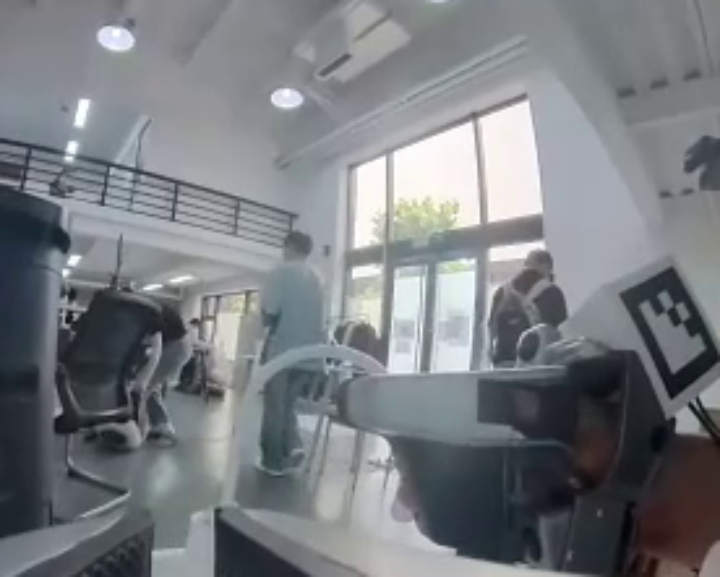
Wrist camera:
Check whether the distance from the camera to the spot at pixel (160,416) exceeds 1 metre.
Yes.
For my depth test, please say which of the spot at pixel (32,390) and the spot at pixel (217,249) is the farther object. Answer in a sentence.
Given the spot at pixel (32,390) and the spot at pixel (217,249), the farther one from the lens is the spot at pixel (217,249).
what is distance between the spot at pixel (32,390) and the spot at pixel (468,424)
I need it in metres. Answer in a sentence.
The direct distance between the spot at pixel (32,390) and the spot at pixel (468,424) works out to 0.68 metres.
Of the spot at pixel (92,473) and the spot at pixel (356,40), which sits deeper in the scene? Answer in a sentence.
Of the spot at pixel (92,473) and the spot at pixel (356,40), the one with the larger depth is the spot at pixel (356,40).
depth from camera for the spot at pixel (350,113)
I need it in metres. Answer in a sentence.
As far as I can tell, the spot at pixel (350,113) is 6.02 metres from the camera.
